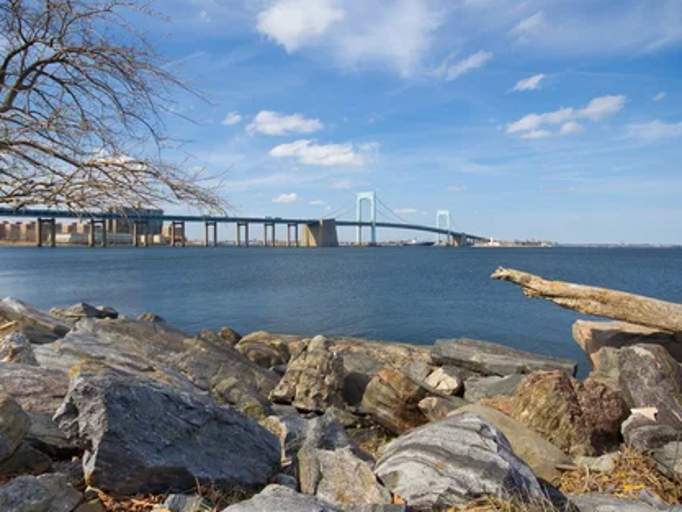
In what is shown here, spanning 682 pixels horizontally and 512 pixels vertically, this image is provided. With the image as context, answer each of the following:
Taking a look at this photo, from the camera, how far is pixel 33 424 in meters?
3.58

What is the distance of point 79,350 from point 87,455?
3219 millimetres

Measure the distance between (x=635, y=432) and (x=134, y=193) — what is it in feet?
18.5

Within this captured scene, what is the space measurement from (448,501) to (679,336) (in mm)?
10529

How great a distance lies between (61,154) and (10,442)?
314 cm

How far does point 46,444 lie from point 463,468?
269 centimetres

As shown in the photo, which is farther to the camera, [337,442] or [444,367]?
[444,367]

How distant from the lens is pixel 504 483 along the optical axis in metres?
3.30

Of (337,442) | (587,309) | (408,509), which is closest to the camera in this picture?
(408,509)

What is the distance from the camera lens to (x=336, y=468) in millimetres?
3686

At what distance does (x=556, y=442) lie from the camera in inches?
240

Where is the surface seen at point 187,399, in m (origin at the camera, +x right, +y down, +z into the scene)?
(-1.07, 1.00, 3.74)

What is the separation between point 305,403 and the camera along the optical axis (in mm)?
8623

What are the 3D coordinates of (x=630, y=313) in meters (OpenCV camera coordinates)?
(5.97, 1.17, 11.57)

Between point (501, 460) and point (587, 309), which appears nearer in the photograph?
point (501, 460)

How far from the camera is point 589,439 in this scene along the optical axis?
614 cm

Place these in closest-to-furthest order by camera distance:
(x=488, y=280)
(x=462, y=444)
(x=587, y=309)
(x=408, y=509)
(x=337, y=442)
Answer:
(x=408, y=509)
(x=462, y=444)
(x=337, y=442)
(x=587, y=309)
(x=488, y=280)

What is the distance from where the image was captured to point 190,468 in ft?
10.8

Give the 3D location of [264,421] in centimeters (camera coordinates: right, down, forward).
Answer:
(-80, 169, 555)

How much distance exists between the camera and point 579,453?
5.95 m

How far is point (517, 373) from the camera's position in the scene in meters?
11.5

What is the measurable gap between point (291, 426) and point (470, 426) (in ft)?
6.79

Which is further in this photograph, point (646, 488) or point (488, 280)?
point (488, 280)
